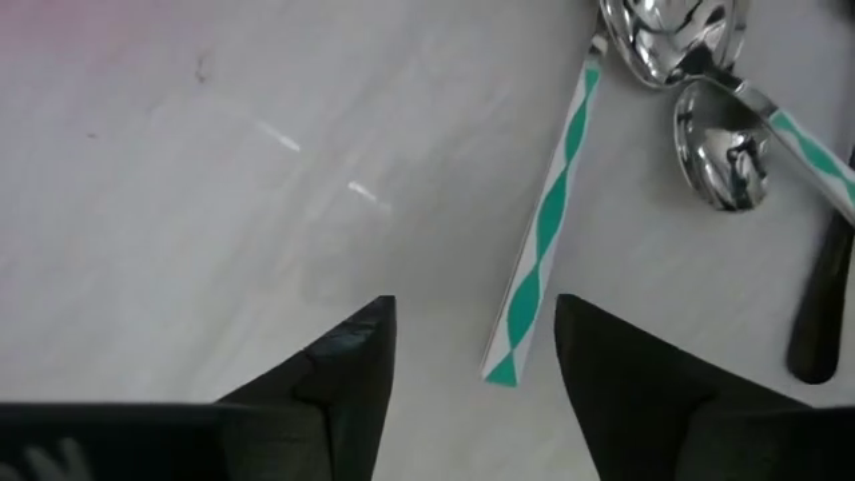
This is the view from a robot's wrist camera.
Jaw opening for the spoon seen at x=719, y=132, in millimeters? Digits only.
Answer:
31
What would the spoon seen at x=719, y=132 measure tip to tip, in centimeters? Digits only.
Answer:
4.4
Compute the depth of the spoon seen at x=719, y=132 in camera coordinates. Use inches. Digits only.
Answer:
6.1
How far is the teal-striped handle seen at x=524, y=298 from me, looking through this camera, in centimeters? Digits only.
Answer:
15.9
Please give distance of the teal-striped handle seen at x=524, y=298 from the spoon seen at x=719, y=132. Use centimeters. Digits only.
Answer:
9.3
